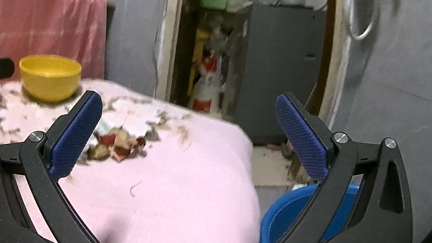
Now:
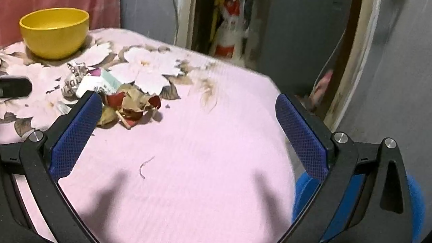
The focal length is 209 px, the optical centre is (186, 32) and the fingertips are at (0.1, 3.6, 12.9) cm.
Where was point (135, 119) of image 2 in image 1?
[124, 154]
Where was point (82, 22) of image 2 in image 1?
[76, 72]
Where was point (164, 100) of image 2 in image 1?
[147, 141]
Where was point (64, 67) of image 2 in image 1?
[58, 110]
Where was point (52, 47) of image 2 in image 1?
[47, 90]
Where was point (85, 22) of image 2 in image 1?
[78, 73]
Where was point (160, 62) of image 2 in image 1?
[143, 112]
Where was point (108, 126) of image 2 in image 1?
[102, 159]
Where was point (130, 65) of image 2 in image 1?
[118, 113]
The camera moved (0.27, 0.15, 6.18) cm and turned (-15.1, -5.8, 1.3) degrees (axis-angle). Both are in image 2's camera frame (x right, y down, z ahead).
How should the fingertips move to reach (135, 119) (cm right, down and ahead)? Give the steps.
In image 1: (124, 154)
Lens distortion: too large to triangulate
Depth by eye ~ 19.9 cm
Right of the camera ~ -5.3 cm
Down from the camera ~ 9.0 cm
From the fingertips = (right, down, depth) - fingertips = (-5.3, 9.0, 19.9) - (0.1, 3.6, 12.9) = (-5.4, 5.4, 7.0) cm
If I closed now, would that point be between the fingertips? no
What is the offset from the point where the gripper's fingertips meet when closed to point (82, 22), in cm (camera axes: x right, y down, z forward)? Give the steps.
In image 1: (76, 72)
Lens distortion: too large to triangulate
Depth by eye ~ 31.8 cm
Right of the camera ~ -17.2 cm
Down from the camera ~ -1.7 cm
From the fingertips = (right, down, depth) - fingertips = (-17.2, -1.7, 31.8) - (0.1, 3.6, 12.9) = (-17.3, -5.3, 18.9) cm
If I closed now, would that point be between the fingertips? no
